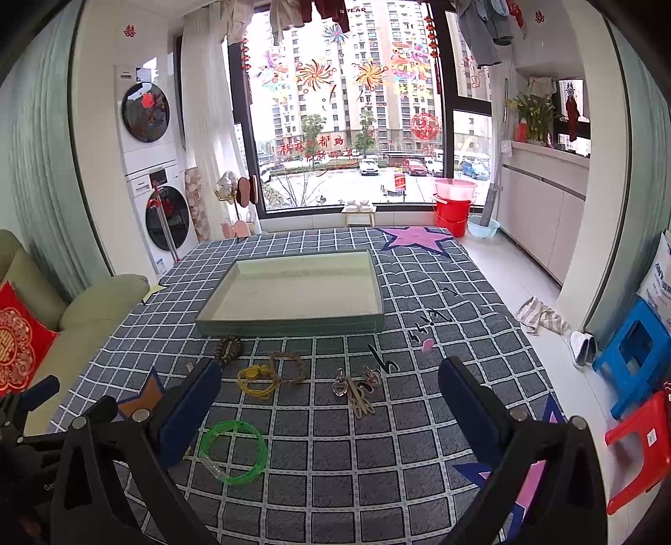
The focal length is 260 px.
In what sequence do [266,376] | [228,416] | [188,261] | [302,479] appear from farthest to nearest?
[188,261], [266,376], [228,416], [302,479]

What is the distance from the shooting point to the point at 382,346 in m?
0.33

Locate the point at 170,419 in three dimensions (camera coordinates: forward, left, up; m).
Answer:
(0.061, 0.049, -0.041)

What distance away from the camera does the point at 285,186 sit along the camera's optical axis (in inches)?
87.12

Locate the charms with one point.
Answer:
(357,388)

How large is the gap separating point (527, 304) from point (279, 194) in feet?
7.07

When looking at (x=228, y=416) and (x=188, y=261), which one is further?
(x=188, y=261)

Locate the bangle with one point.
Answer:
(235, 453)

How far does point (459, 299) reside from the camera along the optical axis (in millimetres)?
394

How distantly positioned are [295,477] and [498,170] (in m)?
2.40

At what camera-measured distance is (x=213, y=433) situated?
23.6cm

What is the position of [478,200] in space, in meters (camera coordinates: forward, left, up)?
(2.011, -1.393, 0.803)

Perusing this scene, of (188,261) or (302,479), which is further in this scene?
(188,261)

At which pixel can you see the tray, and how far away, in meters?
(294, 325), 0.353 meters

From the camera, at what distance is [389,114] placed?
1.78m

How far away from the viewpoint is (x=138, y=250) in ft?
3.47

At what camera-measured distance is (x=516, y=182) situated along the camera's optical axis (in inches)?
59.19

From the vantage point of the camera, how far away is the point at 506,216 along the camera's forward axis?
5.694 feet

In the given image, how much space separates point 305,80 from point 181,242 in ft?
5.56

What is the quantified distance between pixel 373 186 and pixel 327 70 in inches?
45.24
